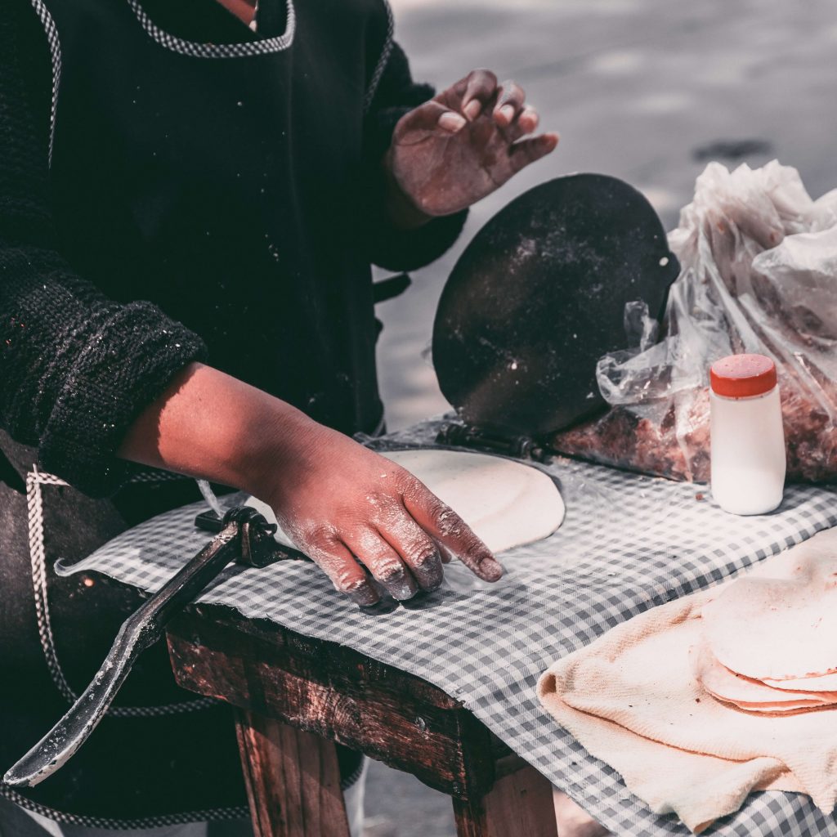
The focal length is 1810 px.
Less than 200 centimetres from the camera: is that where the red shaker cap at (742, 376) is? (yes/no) Yes
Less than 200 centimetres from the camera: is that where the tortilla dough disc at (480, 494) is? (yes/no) Yes
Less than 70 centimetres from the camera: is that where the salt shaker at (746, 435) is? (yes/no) No
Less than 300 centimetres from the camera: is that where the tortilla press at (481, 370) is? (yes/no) Yes
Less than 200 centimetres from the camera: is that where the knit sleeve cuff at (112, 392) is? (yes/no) Yes
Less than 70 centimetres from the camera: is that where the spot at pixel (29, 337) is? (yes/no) No
